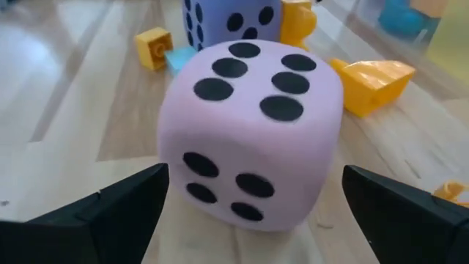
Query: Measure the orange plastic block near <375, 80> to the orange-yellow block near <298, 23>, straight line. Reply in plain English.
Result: Going straight from the orange plastic block near <375, 80> to the orange-yellow block near <298, 23> covers 8.9 cm.
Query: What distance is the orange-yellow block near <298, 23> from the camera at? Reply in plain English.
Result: The orange-yellow block near <298, 23> sits 22.8 cm from the camera.
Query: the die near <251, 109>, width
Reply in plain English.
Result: The die near <251, 109> is roughly 7.3 cm across.
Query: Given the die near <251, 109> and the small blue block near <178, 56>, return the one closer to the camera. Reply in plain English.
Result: Comparing the die near <251, 109> with the small blue block near <178, 56>, the nearer to the camera is the die.
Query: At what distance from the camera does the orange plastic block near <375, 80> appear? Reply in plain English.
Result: Along the camera's viewing axis, the orange plastic block near <375, 80> is 20.0 cm out.
